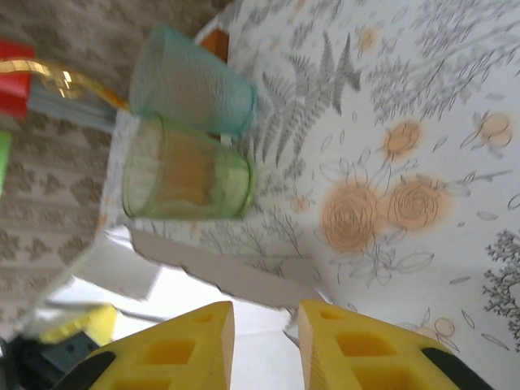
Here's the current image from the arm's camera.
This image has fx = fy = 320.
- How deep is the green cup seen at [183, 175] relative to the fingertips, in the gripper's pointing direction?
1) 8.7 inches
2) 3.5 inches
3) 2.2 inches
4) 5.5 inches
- 4
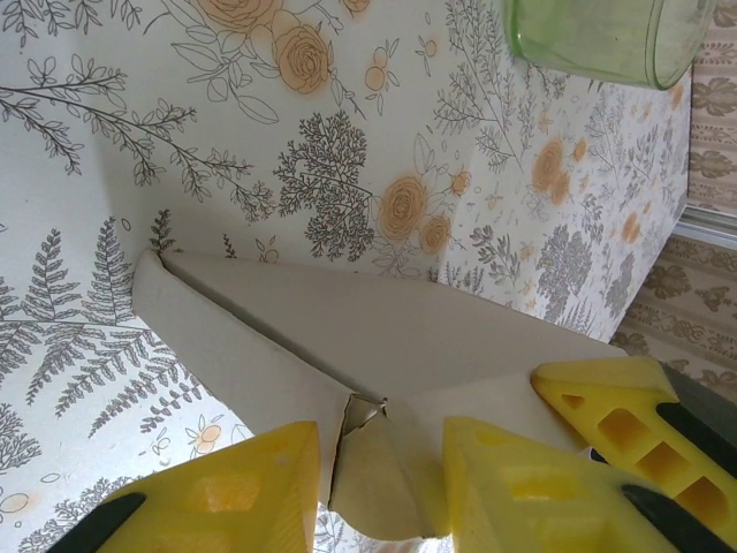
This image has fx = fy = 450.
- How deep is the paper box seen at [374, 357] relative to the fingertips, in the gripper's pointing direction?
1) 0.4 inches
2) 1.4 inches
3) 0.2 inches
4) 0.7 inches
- 2
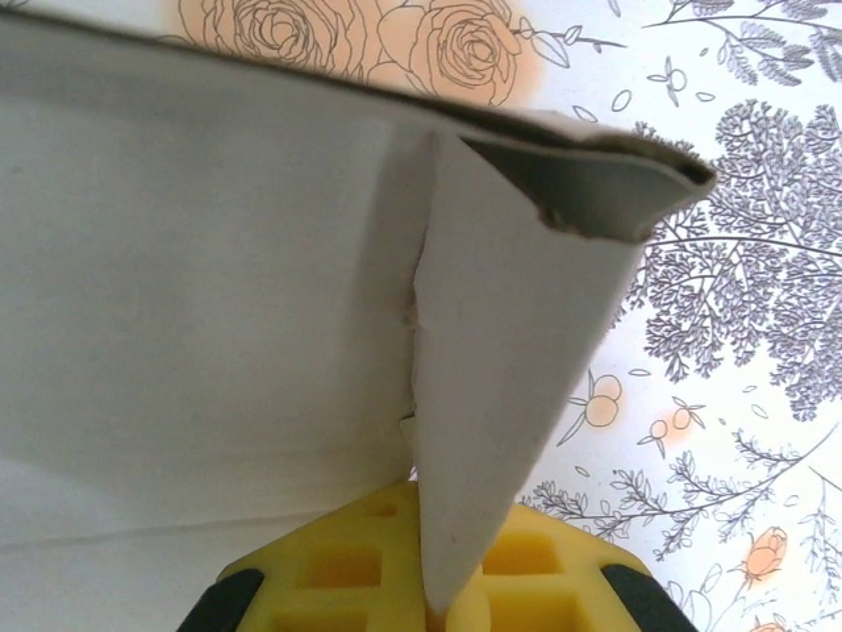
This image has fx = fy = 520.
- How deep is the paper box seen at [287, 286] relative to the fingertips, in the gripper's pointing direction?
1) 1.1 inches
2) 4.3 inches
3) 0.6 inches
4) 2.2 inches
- 1
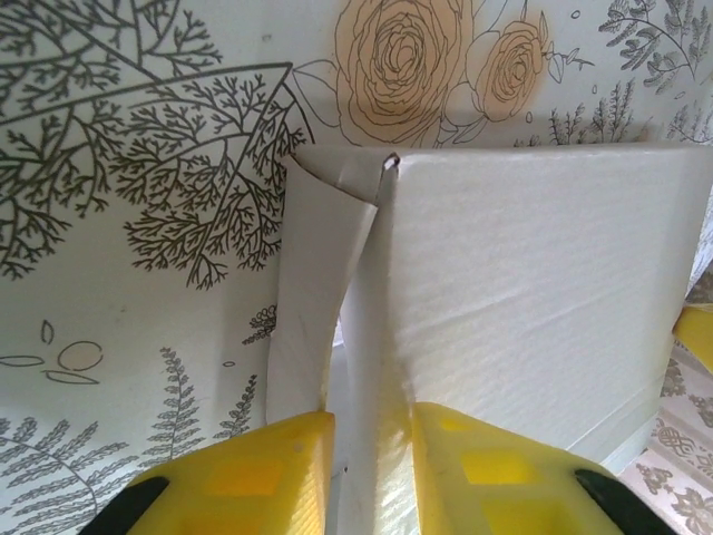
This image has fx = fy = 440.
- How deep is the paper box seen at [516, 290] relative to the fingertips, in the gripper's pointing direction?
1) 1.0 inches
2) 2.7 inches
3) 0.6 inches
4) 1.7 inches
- 1
